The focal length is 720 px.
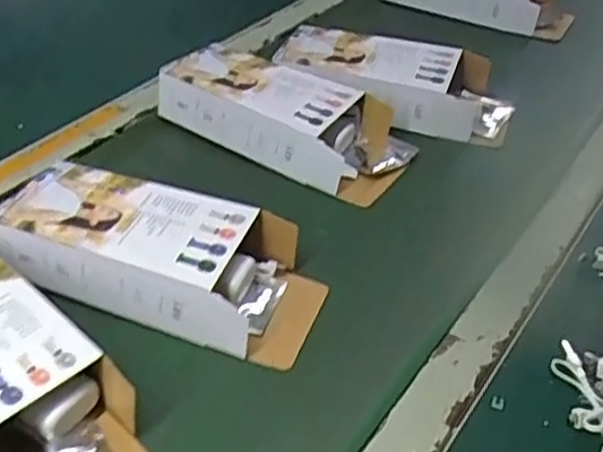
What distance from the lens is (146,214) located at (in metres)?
0.566

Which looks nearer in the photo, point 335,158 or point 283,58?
point 335,158

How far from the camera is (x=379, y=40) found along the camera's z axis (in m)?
0.803

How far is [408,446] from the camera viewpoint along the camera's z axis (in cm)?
46.6

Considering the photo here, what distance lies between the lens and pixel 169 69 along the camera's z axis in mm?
733

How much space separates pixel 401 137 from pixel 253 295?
25.6 cm

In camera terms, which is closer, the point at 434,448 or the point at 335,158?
the point at 434,448

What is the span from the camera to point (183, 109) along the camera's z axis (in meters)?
0.730

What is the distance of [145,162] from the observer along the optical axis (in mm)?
793

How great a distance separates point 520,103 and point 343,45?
416 mm

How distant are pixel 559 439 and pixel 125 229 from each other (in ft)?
1.110

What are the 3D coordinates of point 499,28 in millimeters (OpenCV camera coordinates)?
(265, -264, 976)

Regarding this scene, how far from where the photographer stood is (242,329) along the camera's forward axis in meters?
0.516

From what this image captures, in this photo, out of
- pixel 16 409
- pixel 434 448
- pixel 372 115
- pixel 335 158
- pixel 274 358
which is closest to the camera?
pixel 16 409

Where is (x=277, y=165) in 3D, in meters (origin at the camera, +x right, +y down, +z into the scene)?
(-0.023, -0.059, 0.698)

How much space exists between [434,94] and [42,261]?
41.1 cm

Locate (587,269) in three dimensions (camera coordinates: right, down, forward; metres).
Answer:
(0.227, 0.035, 0.581)

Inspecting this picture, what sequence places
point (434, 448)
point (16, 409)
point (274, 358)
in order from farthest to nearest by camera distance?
point (274, 358), point (434, 448), point (16, 409)

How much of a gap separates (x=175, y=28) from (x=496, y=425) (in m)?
0.681

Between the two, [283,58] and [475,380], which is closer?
[475,380]

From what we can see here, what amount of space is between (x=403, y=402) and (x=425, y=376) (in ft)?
0.101

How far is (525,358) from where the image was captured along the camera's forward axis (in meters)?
0.519

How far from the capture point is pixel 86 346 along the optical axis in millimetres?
461
